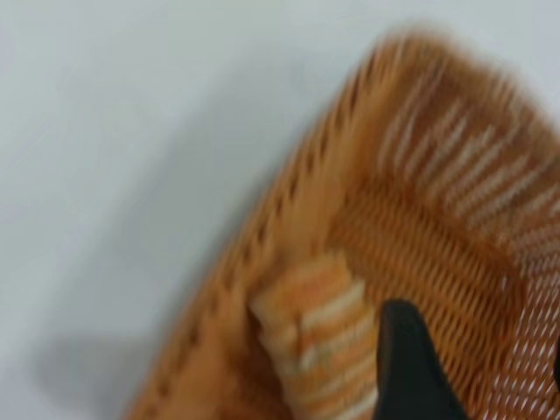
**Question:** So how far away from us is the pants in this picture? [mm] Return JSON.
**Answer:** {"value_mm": null}

**Question:** Where in the image do you see the basket, and how far from the camera (in mm)? Return JSON.
**Answer:** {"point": [438, 254], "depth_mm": 354}

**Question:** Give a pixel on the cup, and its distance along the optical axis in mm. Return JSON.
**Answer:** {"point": null, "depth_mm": null}

**Question:** Point to the bread. Return JSON.
**Answer:** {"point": [319, 337]}

